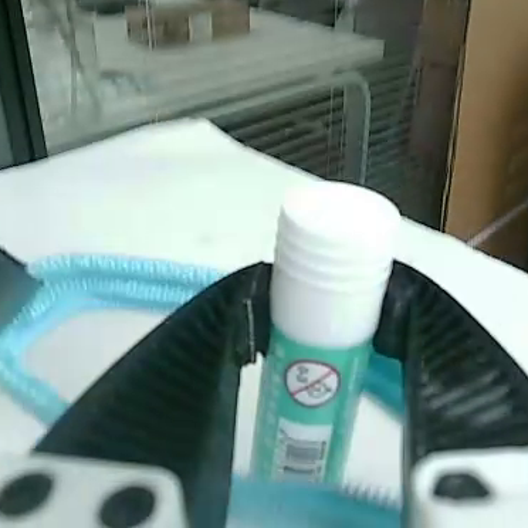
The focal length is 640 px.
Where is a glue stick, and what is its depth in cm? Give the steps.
Pixel: (338, 229)
Opposite edges: (272, 325), (371, 343)
Size in pixels = √((371 − 272)² + (343 − 325)²) = 101 px
Actual size ≈ 2.0 cm
Distance = focal length × actual size ÷ size in pixels = 640 × 2.0 ÷ 101 = 12.7 cm
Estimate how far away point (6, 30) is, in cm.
63.1
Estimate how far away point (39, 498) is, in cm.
7.1
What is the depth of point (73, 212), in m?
0.58
